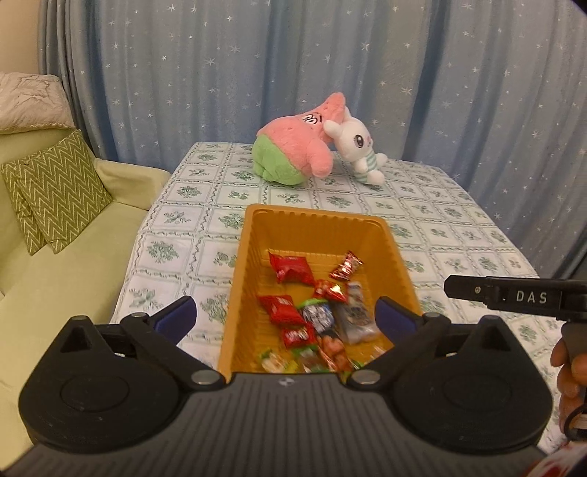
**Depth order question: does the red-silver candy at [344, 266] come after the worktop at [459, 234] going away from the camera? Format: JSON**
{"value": false}

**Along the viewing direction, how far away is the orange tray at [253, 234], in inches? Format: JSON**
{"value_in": 14.2}

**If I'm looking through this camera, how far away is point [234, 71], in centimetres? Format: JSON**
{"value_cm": 76.5}

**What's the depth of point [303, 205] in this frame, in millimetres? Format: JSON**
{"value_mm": 514}

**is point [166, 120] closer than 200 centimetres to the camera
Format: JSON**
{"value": true}

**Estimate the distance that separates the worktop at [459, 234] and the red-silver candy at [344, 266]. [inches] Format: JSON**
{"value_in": 12.2}

